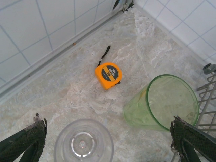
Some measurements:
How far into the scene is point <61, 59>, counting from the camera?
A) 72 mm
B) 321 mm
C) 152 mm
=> B
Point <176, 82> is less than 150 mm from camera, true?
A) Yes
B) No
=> B
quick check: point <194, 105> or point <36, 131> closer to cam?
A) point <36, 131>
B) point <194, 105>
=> A
